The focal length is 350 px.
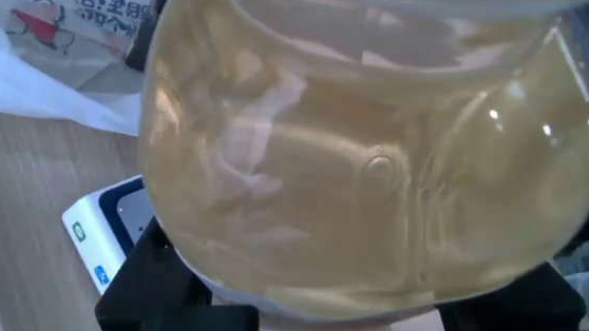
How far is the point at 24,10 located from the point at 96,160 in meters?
0.188

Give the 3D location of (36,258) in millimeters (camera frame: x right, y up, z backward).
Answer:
(-234, -85, -301)

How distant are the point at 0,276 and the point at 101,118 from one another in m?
0.164

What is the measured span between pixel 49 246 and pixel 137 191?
3.71 inches

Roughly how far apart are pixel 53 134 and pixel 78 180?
0.186 feet

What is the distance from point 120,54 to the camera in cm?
43.9

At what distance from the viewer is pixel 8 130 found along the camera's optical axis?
324 millimetres

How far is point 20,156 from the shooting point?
32.3cm

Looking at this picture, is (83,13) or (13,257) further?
(83,13)

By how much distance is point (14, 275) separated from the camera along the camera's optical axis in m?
0.286

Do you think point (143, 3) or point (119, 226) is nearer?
point (119, 226)

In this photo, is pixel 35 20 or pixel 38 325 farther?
pixel 35 20

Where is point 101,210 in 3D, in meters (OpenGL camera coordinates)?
(-0.173, -0.040, -0.301)

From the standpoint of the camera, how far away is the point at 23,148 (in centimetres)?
32.8

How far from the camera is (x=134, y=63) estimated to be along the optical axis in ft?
1.417

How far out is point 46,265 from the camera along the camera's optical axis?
304mm

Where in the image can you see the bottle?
[368, 150]

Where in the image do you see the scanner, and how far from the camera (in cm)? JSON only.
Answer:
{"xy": [103, 232], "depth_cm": 29.6}

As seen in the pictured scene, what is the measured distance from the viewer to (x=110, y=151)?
1.267ft
